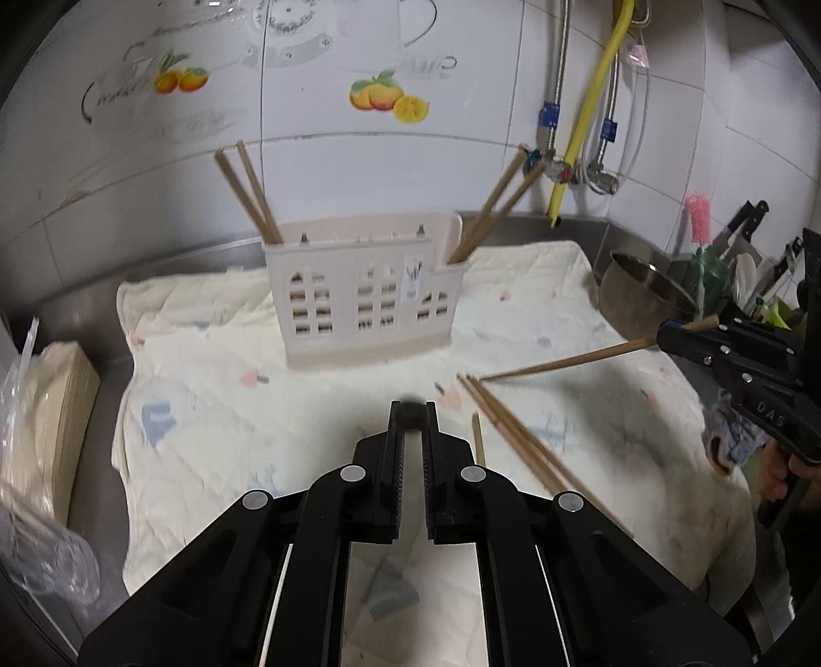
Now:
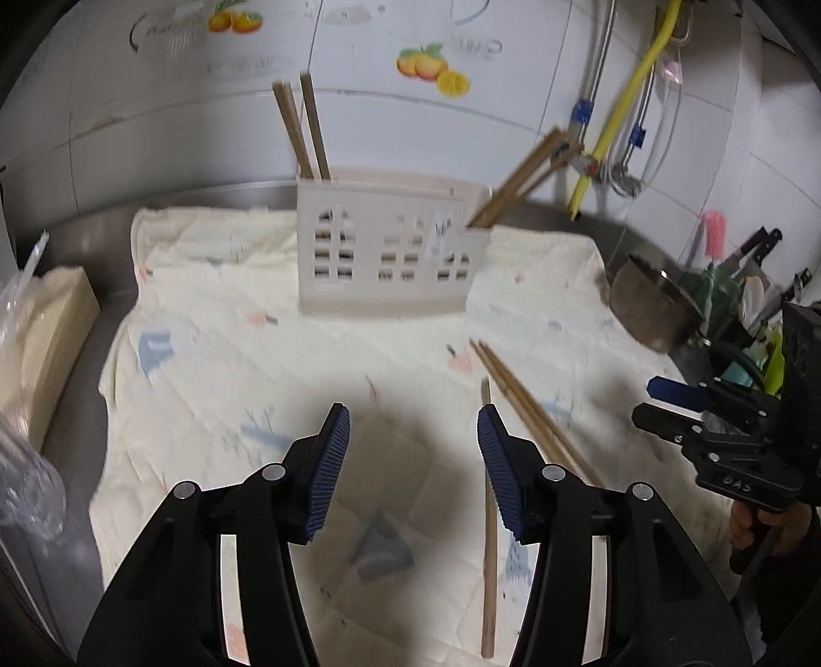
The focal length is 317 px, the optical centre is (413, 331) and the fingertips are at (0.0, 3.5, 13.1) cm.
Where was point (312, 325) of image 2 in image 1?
[301, 380]
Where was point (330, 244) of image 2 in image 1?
[305, 303]
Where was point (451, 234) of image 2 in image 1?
[424, 274]
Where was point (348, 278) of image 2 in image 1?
[328, 332]
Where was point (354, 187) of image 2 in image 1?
[319, 246]
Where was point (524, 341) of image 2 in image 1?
[512, 365]
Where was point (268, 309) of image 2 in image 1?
[259, 367]
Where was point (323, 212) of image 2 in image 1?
[294, 274]
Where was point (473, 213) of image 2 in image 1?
[444, 249]
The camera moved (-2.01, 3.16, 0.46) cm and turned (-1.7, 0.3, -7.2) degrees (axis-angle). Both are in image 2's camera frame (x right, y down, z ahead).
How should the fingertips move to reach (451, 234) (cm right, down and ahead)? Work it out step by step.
Same point in image 1: (424, 274)
Lens distortion: too large to triangulate
Estimated depth ≈ 28.7 cm
Right of the camera ≈ 3.6 cm
Down from the camera ≈ -9.2 cm
Offset = (right, down, depth) - fingertips = (3.6, -9.2, 28.7) - (0.0, 3.5, 13.1) = (3.6, -12.7, 15.6) cm
Between the fingers? no
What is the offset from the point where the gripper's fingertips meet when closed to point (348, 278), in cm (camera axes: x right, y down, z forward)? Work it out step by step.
Same point in image 1: (328, 332)
Lens distortion: small
Corrected for the turn = (328, 332) rotated by (1.7, -0.3, 7.2) degrees = (327, 312)
Disparity in y = 312 - 278 = 34 px
Pixels from centre = 312 - 331 = -19 px
Depth = (focal length × move down - pixels from centre × move ahead) / disparity = (317 × 3.16 - (-19) × 0.46) / 34 = (1001.72 - (-8.74)) / 34 = 1010.46 / 34 = 29.7 cm
Right of the camera ≈ -6.3 cm
Down from the camera ≈ -5.1 cm
Offset = (right, down, depth) - fingertips = (-6.3, -5.1, 29.7) - (0.0, 3.5, 13.1) = (-6.3, -8.6, 16.6) cm
Between the fingers? no
